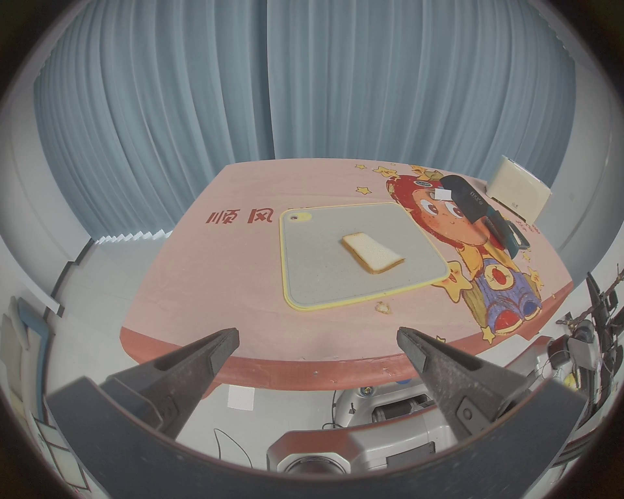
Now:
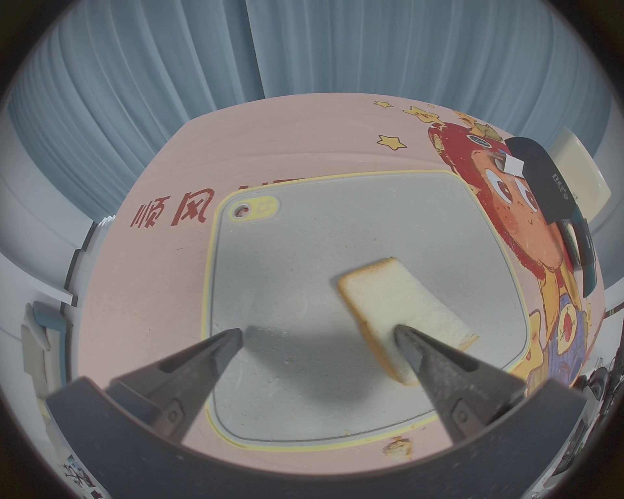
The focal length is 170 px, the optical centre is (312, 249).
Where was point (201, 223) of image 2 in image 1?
[270, 222]
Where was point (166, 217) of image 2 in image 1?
[241, 219]
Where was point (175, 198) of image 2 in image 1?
[244, 211]
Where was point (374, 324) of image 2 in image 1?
[357, 249]
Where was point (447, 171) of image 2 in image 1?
[393, 202]
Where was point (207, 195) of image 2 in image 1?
[269, 211]
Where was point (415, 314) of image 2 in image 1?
[373, 247]
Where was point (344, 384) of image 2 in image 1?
[349, 274]
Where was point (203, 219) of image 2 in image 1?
[270, 221]
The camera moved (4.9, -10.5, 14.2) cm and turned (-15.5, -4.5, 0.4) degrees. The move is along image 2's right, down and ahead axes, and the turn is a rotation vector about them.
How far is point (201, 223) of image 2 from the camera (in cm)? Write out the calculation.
In image 1: (270, 222)
Lens distortion: too large to triangulate
Depth ≈ 14.1 cm
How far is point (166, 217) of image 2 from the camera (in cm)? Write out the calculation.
In image 1: (241, 219)
Lens distortion: too large to triangulate
Depth ≈ 15.2 cm
